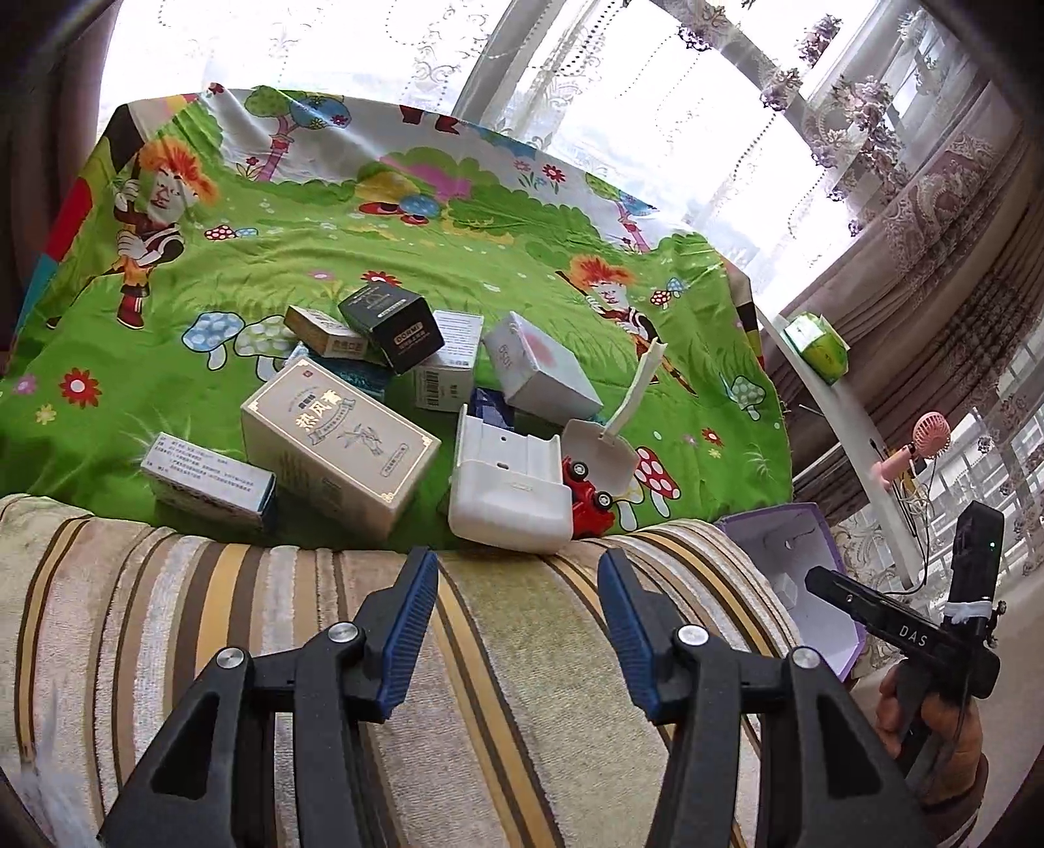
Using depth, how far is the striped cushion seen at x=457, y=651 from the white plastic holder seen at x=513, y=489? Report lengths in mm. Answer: 88 mm
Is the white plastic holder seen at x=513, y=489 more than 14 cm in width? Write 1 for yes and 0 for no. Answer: 0
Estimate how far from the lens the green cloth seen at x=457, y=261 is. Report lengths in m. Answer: 0.430 m
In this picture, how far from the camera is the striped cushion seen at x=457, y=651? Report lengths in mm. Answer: 125 mm
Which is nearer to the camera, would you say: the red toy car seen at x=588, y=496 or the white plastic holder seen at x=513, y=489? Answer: the white plastic holder
